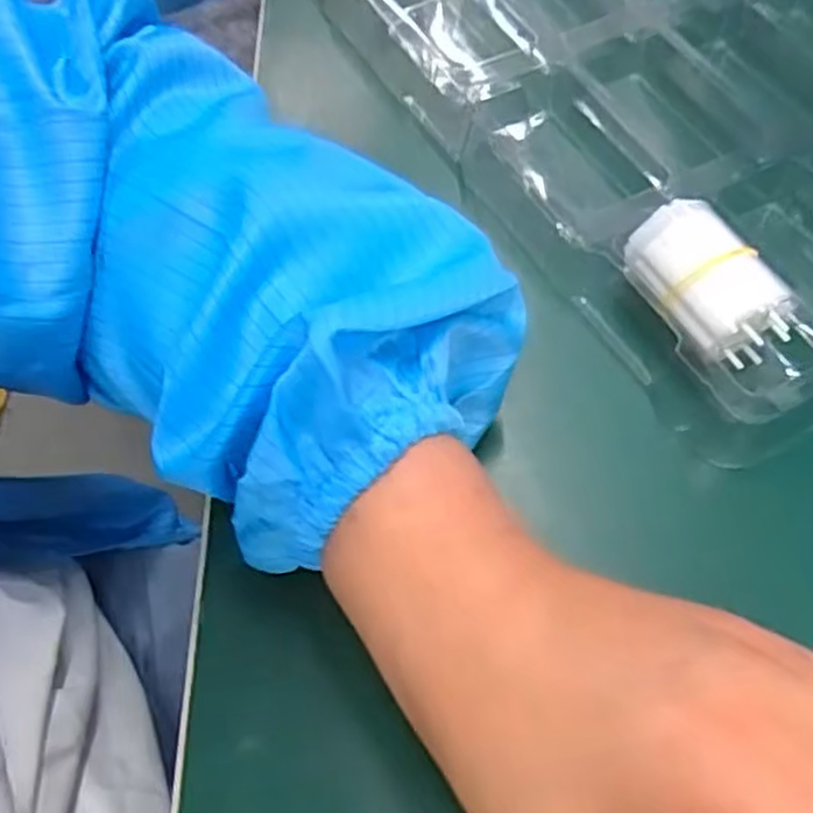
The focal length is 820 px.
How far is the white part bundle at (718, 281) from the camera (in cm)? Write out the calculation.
Edge pixels: (643, 222), (759, 355)
Real size ≈ 6.8 cm
Size in the image = √((759 - 643)² + (355 - 222)²) = 176 px
Distance from the camera = focal length · real size / size in the image = 820 · 6.8 / 176 = 31.7 cm
